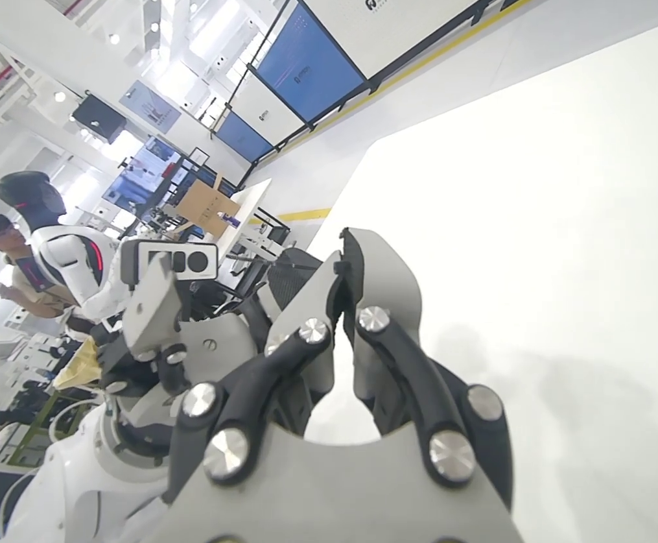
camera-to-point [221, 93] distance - 5.05 meters
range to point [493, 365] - 0.25 meters
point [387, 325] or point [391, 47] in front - point [387, 325]
